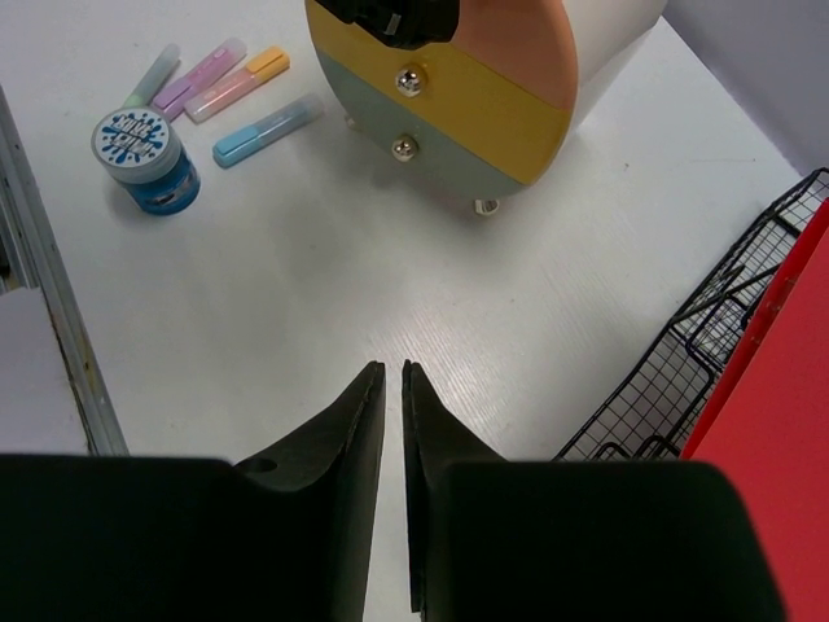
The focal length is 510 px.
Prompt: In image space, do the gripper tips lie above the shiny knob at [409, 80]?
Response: Nope.

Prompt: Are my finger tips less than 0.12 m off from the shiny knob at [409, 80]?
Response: Nope.

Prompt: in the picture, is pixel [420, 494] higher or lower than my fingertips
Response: Lower.

